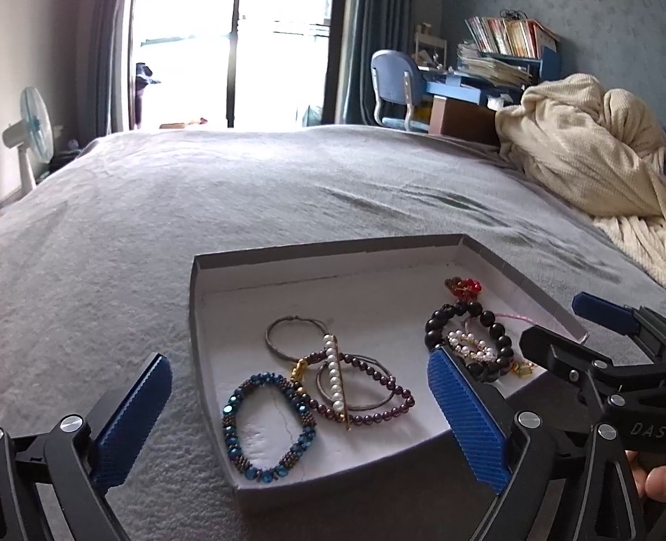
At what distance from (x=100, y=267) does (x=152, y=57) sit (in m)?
2.909

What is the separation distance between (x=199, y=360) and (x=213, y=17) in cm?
290.5

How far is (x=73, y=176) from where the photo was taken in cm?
45.8

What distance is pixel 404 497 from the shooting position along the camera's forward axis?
0.133 meters

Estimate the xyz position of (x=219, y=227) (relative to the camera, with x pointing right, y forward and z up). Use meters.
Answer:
(-0.132, 0.359, 0.050)

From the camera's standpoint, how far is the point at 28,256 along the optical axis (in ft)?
0.776

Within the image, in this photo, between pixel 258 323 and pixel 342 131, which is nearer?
pixel 258 323

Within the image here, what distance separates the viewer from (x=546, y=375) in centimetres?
18.2

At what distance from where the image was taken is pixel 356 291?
28.9cm

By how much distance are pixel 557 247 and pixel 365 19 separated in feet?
7.245

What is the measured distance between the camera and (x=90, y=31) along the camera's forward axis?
1.285 metres

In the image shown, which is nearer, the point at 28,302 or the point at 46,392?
the point at 46,392

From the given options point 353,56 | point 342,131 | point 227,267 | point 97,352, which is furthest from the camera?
point 353,56

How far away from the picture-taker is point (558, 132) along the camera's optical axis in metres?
0.814

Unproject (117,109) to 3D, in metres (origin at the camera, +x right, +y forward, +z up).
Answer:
(-1.559, 1.770, 1.200)

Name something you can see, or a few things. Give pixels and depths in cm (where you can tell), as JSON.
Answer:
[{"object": "cream blanket", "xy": [590, 149]}, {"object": "blue chair", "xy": [392, 86], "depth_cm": 133.6}, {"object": "white fan", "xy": [34, 128]}, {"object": "blue beaded bracelet", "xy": [268, 429]}]

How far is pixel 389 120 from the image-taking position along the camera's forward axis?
1531mm

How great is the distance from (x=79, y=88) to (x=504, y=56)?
2814 mm
